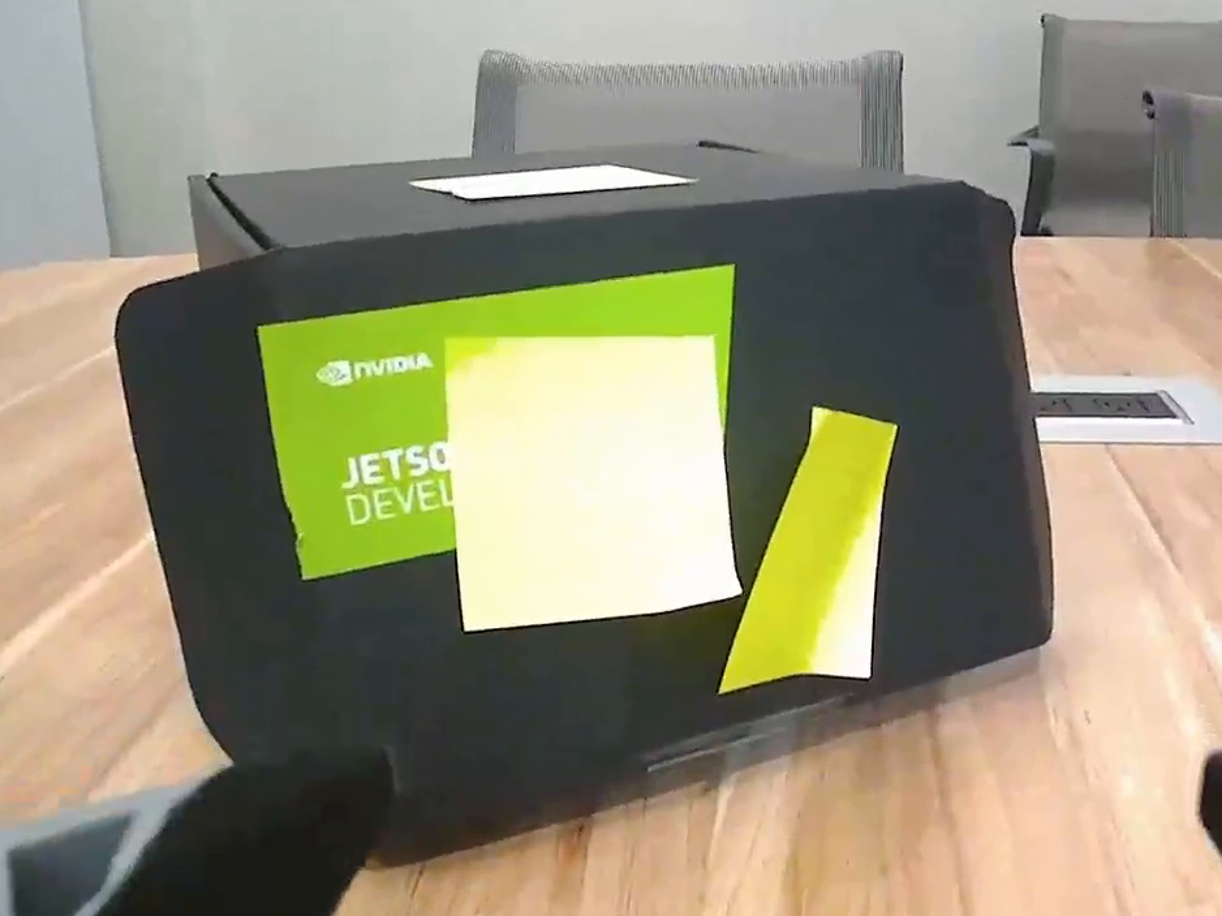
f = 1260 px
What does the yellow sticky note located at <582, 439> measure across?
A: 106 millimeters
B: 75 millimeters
B
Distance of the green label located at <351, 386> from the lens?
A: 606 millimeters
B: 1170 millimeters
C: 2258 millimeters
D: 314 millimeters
D
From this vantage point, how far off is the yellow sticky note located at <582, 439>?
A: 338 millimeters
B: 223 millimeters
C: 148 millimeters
A
